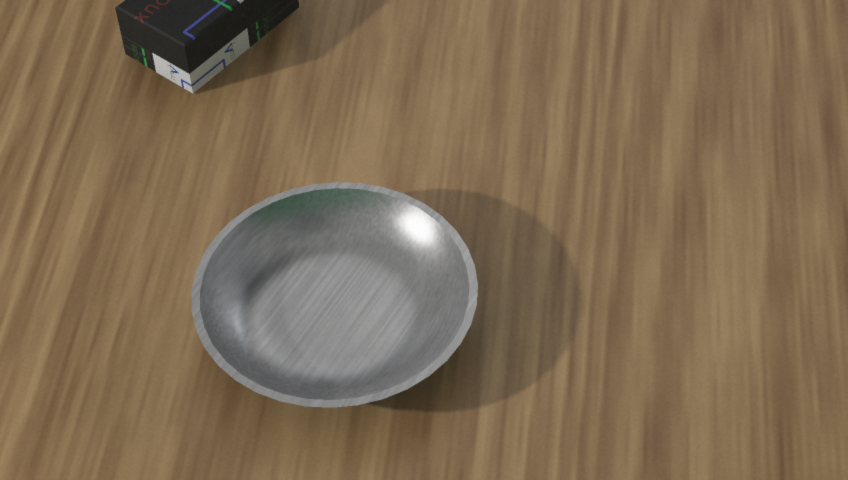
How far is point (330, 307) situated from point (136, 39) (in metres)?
0.16

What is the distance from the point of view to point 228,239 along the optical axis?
0.56m

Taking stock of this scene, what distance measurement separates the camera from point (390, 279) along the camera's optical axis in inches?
21.97

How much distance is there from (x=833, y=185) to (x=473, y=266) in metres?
0.15

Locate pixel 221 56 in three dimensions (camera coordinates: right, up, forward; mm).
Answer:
(-83, 75, 630)

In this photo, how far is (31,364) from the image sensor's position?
541mm

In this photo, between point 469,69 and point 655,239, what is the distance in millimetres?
115

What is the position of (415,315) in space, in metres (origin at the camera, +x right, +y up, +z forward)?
(-0.003, -0.027, 0.547)

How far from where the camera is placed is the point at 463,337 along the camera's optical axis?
523 mm

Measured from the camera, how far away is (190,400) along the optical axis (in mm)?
530

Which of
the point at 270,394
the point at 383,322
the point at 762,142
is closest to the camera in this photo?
the point at 270,394

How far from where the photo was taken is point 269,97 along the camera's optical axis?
625mm

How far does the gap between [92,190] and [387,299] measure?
12.9cm

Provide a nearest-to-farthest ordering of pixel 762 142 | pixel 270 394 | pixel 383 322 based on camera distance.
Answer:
pixel 270 394 → pixel 383 322 → pixel 762 142

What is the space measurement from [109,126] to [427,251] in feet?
0.49

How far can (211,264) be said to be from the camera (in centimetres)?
54.7

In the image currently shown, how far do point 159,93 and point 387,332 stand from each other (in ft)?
0.52

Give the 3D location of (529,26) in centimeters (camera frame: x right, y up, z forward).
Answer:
(4.5, 9.0, 65.0)

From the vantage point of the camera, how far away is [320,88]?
2.061 ft

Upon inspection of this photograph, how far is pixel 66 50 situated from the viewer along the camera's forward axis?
64.5 cm

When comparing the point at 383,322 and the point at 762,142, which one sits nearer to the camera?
the point at 383,322

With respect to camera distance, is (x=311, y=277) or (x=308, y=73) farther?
(x=308, y=73)

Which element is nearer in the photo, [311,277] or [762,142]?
[311,277]
